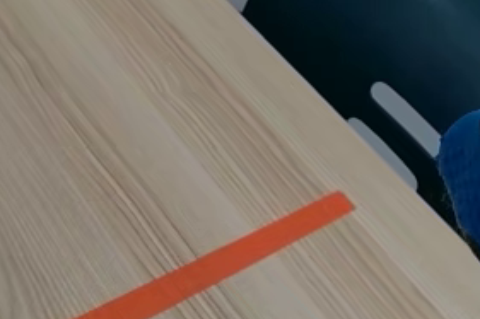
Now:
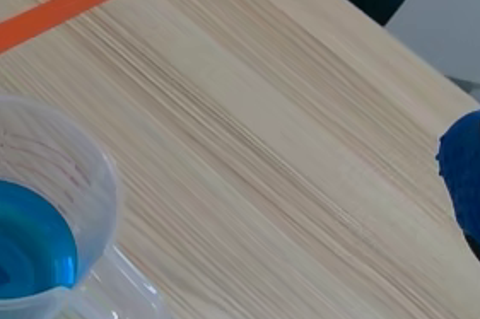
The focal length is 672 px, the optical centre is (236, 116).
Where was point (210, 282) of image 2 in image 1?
out of view
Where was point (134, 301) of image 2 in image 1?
out of view
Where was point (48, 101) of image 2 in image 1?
out of view
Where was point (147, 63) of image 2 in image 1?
out of view
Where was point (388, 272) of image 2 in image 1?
out of view
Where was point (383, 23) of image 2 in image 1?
out of view
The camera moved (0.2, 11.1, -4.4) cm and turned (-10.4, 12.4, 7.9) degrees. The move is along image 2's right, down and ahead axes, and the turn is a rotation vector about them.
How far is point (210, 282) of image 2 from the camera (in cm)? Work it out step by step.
Same point in image 1: out of view, so can't triangulate
Estimated depth ~ 35.7 cm
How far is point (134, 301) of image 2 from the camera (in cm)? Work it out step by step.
Same point in image 1: out of view, so can't triangulate
Estimated depth ~ 24.4 cm
